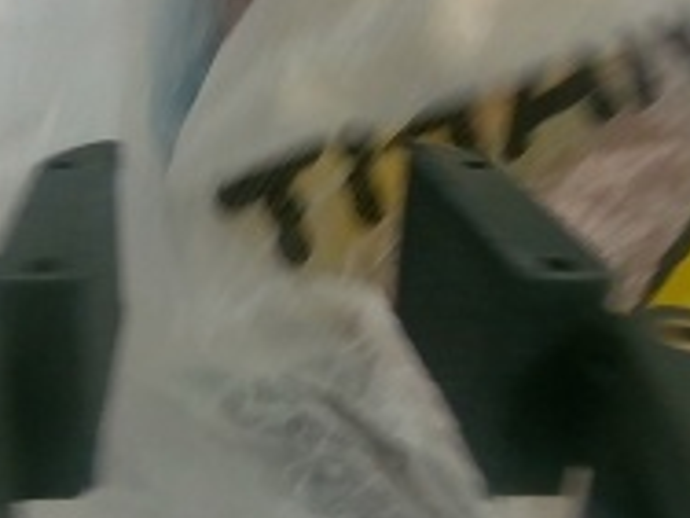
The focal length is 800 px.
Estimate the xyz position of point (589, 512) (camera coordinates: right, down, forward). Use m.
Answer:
(0.023, 0.024, 0.082)

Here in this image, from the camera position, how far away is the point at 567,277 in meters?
0.09

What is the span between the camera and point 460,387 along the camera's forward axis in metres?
0.10

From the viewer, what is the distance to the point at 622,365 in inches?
3.14

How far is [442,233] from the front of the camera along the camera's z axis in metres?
0.10

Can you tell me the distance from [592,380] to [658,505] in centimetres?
1.8

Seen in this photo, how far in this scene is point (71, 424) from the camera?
3.19 inches

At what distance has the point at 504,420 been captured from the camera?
90 mm

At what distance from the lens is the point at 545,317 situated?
0.09 m

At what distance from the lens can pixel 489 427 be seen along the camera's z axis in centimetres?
9.4

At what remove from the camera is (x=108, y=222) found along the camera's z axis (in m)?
0.09

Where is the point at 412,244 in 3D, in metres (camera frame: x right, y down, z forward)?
(0.009, -0.002, 0.114)

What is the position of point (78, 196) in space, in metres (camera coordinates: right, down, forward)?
(-0.033, -0.008, 0.096)
